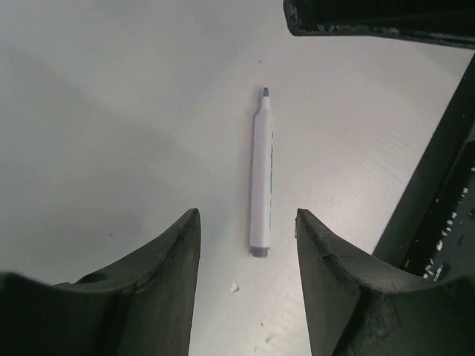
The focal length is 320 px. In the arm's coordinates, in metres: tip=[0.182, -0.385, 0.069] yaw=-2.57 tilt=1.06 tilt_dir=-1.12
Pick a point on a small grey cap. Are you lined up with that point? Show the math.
Small grey cap: pixel (259, 251)
Going straight down, the gripper lands at: (232, 221)
Offset right in the image ≈ 0.016 m
Offset up in the image ≈ -0.019 m
Image right, in the arm's axes = (cos(yaw), sin(yaw)) = (cos(-2.57), sin(-2.57)) = (-0.841, -0.541)
Image up, in the arm's axes = (-sin(yaw), cos(yaw)) = (0.541, -0.841)
Move = offset right × image right + offset up × image up = 0.016 × (-0.841, -0.541) + (-0.019) × (0.541, -0.841) = (-0.024, 0.007) m
Goal = tip + move = (0.182, -0.385) + (-0.024, 0.007) = (0.158, -0.378) m
Distance to move = √((-0.024)² + 0.007²) = 0.025 m
Lined up (within 0.02 m)? 0.025 ≥ 0.02, so no
